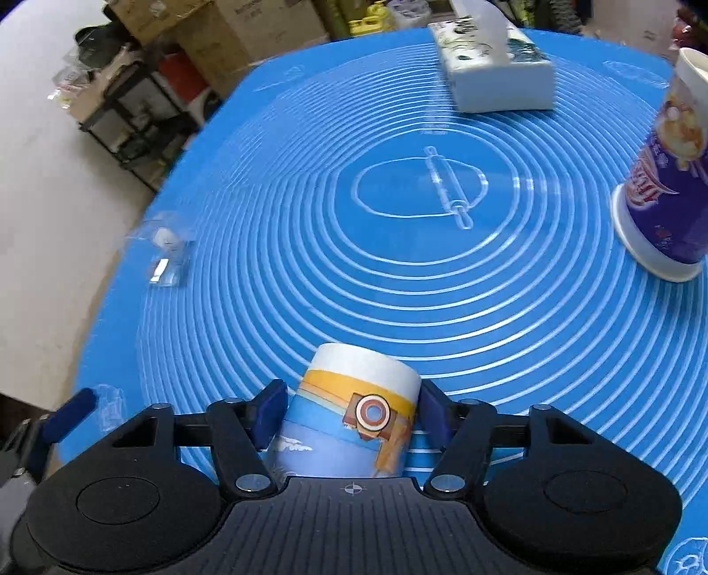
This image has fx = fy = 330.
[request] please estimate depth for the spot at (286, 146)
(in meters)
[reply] 0.296
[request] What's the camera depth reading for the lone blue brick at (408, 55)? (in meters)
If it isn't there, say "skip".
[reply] skip
